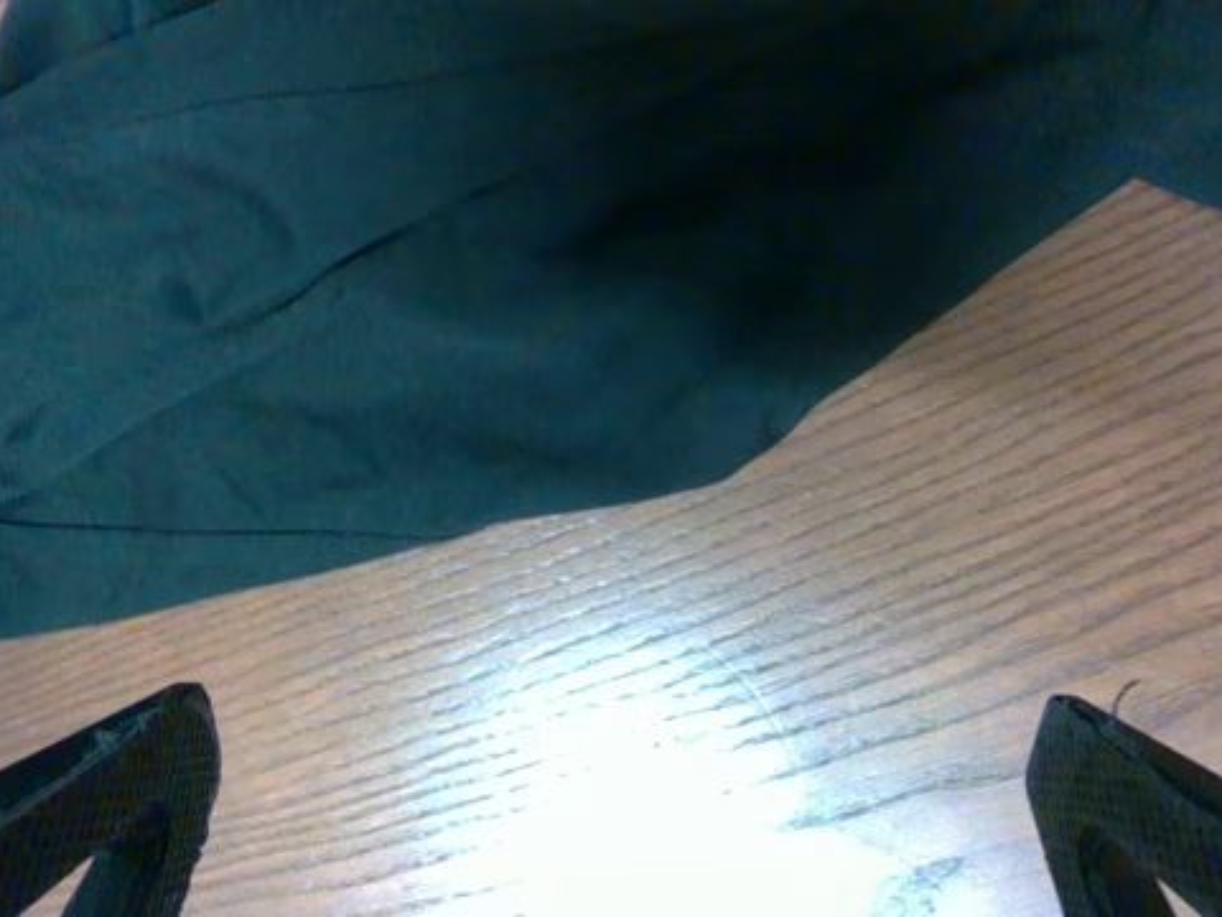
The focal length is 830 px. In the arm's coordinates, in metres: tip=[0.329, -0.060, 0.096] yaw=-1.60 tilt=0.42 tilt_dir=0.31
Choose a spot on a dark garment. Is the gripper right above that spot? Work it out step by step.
Dark garment: pixel (339, 281)
Where the gripper would land: (692, 583)
Gap right in the picture ≈ -0.086 m
Gap up in the picture ≈ 0.074 m
Picture right, in the arm's axes = (cos(yaw), sin(yaw)) = (cos(-1.60), sin(-1.60)) = (-0.029, -1.000)
Picture up, in the arm's axes = (-sin(yaw), cos(yaw)) = (1.000, -0.029)
Move = gap right · picture right + gap up · picture up = -0.086 · (-0.029, -1.000) + 0.074 · (1.000, -0.029) = (0.076, 0.084) m
New position = tip + move = (0.329, -0.060) + (0.076, 0.084) = (0.405, 0.024) m
Length of the move = √(0.076² + 0.084²) = 0.113 m
Lined up (within 0.02 m)? 0.113 ≥ 0.02, so no
